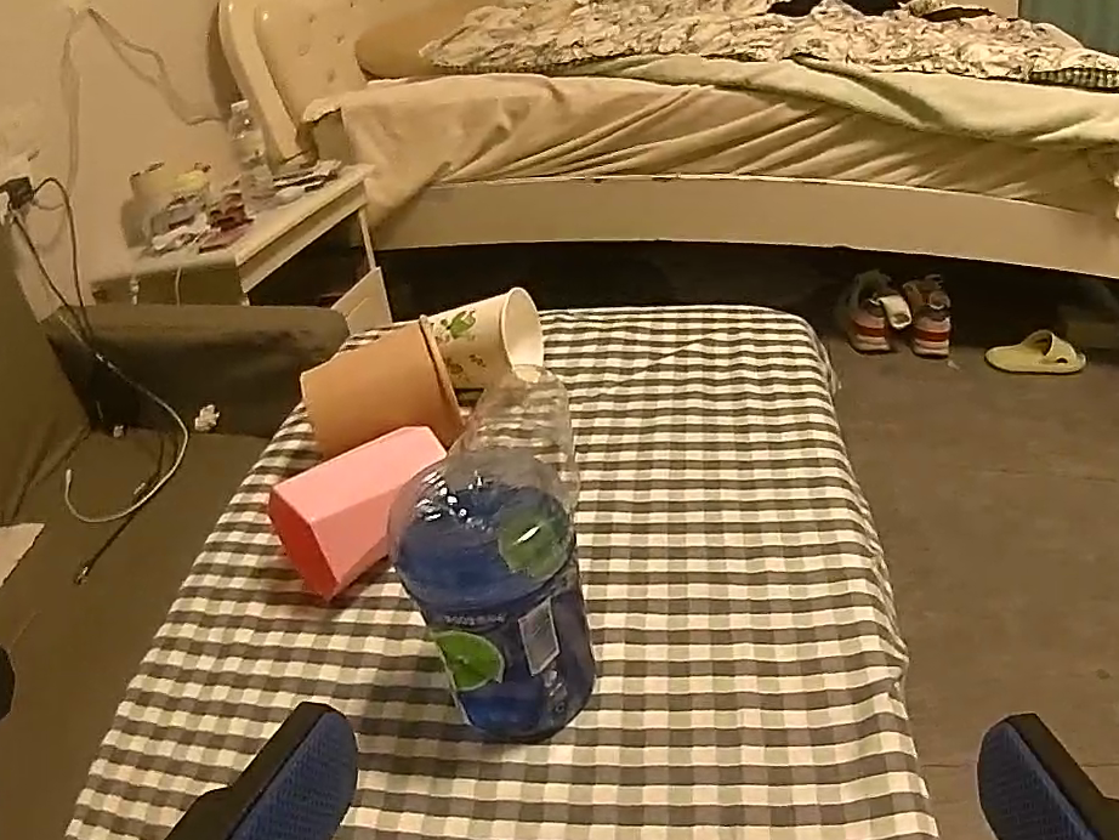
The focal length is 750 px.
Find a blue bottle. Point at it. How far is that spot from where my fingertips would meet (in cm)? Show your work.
Where the fingertips would meet: at (675, 703), depth ≈ 12.9 cm
Blue bottle: at (503, 594), depth ≈ 26.2 cm
Forward = object depth - fingertip depth = 26.2 - 12.9 = 13.3 cm
Right of the fingertips ≈ -6.1 cm
Down from the fingertips ≈ -0.2 cm
Distance = √(forward² + right² + down²) = √(13.3² + (-6.1)² + (-0.2)²) = 14.6 cm
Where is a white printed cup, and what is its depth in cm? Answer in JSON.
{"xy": [490, 339], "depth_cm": 48.1}
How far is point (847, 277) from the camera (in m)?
1.705
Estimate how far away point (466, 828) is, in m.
0.277
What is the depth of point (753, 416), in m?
0.491
